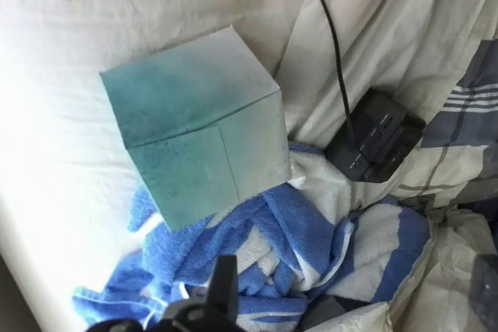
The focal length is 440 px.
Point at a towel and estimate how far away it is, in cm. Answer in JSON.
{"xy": [314, 250], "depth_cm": 58.4}
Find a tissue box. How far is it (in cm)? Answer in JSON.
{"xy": [195, 97], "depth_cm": 33.3}
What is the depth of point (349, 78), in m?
0.452
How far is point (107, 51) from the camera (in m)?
0.398
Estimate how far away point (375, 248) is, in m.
0.646
